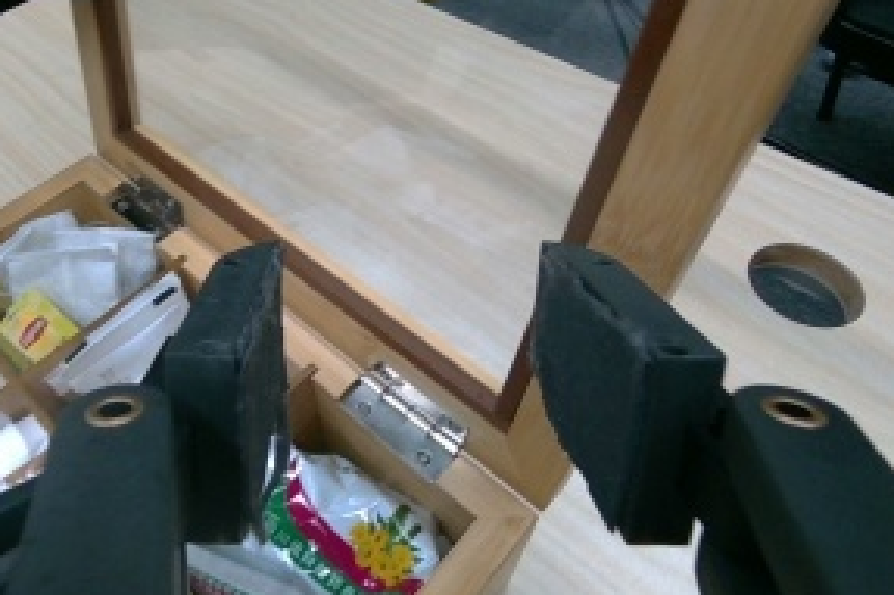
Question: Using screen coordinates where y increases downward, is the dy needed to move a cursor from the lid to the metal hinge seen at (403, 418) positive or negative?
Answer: positive

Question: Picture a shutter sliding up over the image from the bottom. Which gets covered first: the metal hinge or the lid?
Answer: the metal hinge

